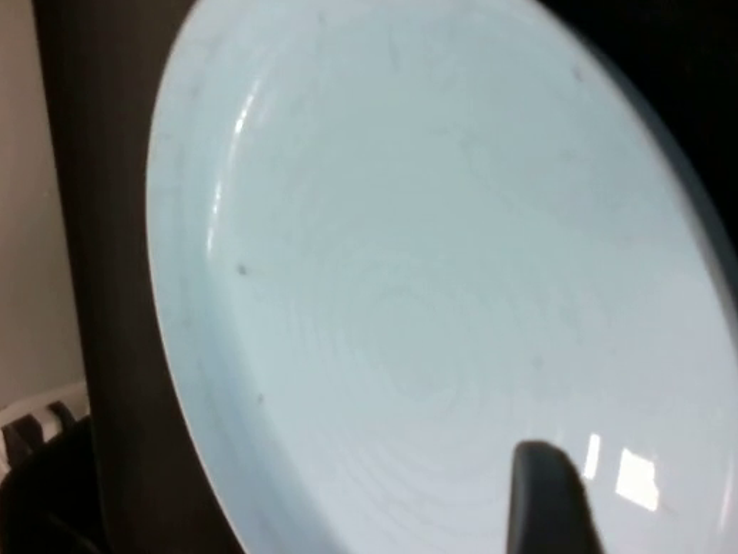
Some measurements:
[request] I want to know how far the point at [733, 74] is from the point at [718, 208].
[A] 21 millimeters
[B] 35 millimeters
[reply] A
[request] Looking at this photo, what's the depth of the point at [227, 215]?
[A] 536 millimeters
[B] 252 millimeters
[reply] B
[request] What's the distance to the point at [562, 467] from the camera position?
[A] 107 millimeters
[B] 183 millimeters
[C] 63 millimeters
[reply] A
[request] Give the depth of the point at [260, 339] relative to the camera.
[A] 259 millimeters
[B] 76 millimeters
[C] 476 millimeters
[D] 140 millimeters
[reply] A
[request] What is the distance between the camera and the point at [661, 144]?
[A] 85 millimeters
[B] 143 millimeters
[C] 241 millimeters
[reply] B
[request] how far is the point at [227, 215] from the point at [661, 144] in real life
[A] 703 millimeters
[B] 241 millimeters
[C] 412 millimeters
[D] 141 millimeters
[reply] D
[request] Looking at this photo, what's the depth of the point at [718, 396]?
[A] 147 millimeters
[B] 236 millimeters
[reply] A
